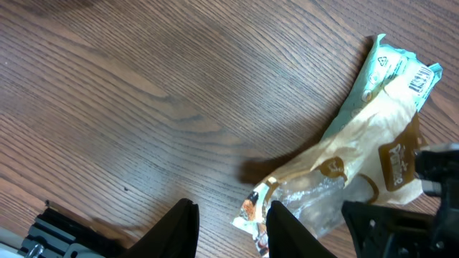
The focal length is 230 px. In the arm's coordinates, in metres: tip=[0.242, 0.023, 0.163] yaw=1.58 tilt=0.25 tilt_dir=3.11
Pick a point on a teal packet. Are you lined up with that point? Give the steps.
Teal packet: pixel (391, 61)
Spot straight below the gripper: (228, 127)
Gap right in the picture ≈ 0.162 m
Gap up in the picture ≈ 0.074 m
Picture right, in the arm's axes = (cos(yaw), sin(yaw)) = (cos(1.58), sin(1.58)) = (-0.009, 1.000)
Picture up, in the arm's axes = (-sin(yaw), cos(yaw)) = (-1.000, -0.009)
Move = gap right × picture right + gap up × picture up = 0.162 × (-0.009, 1.000) + 0.074 × (-1.000, -0.009) = (-0.075, 0.161) m
New position = tip + move = (0.242, 0.023) + (-0.075, 0.161) = (0.167, 0.184) m
Length of the move = √((-0.075)² + 0.161²) = 0.178 m
Lined up (within 0.02 m)? 0.178 ≥ 0.02, so no
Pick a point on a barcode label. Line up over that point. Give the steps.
Barcode label: pixel (421, 82)
Spot straight below the gripper: (228, 127)
Gap right in the picture ≈ 0.192 m
Gap up in the picture ≈ 0.054 m
Picture right, in the arm's axes = (cos(yaw), sin(yaw)) = (cos(1.58), sin(1.58)) = (-0.009, 1.000)
Picture up, in the arm's axes = (-sin(yaw), cos(yaw)) = (-1.000, -0.009)
Move = gap right × picture right + gap up × picture up = 0.192 × (-0.009, 1.000) + 0.054 × (-1.000, -0.009) = (-0.056, 0.192) m
New position = tip + move = (0.242, 0.023) + (-0.056, 0.192) = (0.186, 0.215) m
Length of the move = √((-0.056)² + 0.192²) = 0.200 m
Already lined up (within 0.02 m)? 0.200 ≥ 0.02, so no
